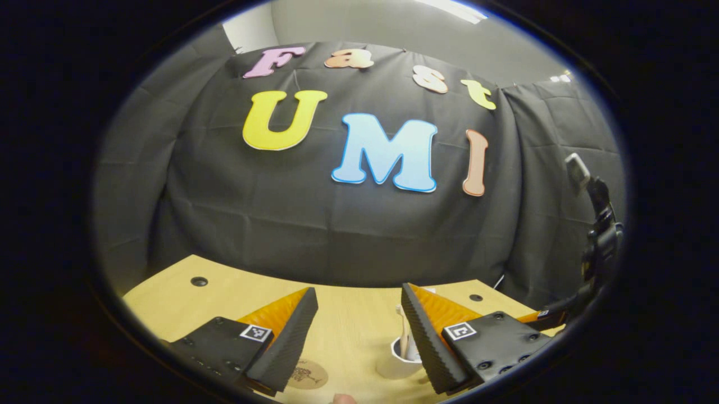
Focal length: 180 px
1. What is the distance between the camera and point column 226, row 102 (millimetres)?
569 millimetres.
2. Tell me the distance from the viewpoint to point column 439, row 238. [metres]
0.720 metres.
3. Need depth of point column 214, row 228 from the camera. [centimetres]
59.4 centimetres.
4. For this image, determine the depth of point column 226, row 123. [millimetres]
585 millimetres.
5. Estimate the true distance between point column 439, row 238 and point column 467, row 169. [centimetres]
39.8 centimetres.
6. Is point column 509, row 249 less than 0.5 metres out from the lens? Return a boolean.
False
